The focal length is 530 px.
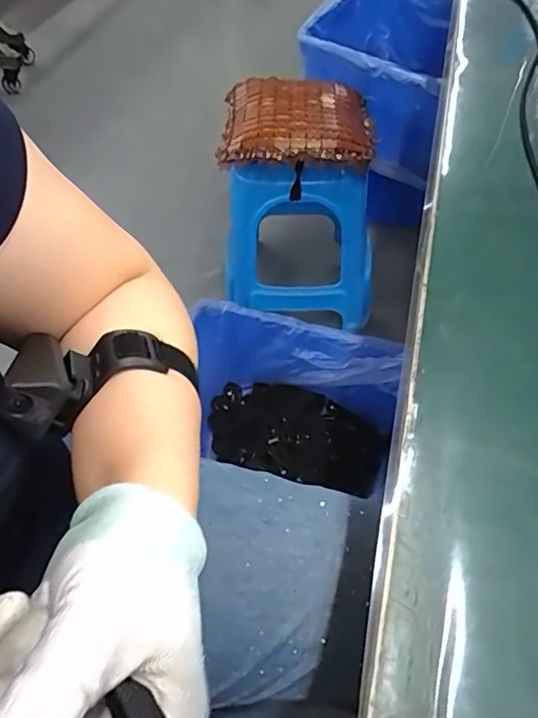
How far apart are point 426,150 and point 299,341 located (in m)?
0.492

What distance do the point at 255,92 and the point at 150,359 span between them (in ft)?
3.042

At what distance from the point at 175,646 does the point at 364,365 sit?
2.857 ft

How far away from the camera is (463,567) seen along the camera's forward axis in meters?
0.273

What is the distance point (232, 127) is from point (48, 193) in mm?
793

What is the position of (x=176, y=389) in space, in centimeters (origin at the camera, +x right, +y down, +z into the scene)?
(-4.9, 1.6, 27.9)

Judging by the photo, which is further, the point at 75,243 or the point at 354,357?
the point at 354,357

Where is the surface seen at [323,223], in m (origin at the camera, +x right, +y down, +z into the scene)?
(0.144, -0.355, 1.392)

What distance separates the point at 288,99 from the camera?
1004 millimetres

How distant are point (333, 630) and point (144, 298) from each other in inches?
12.55

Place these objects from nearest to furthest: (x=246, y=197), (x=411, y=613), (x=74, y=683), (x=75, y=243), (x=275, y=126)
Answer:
(x=74, y=683), (x=411, y=613), (x=75, y=243), (x=275, y=126), (x=246, y=197)

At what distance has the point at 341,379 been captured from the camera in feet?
3.439

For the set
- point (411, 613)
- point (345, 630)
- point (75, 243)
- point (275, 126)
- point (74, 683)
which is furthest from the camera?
point (275, 126)

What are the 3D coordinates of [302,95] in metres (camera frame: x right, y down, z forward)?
(0.064, -0.501, 1.005)

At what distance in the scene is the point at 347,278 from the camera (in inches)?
48.43

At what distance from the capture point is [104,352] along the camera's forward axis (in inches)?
11.26

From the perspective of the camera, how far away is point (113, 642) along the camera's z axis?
15.3 cm

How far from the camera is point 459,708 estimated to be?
0.778ft

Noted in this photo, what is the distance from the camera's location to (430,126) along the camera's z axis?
3.455 ft

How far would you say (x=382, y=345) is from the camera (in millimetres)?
984

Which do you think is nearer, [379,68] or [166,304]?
[166,304]

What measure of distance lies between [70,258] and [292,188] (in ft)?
2.581

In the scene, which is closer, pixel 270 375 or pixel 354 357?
pixel 354 357
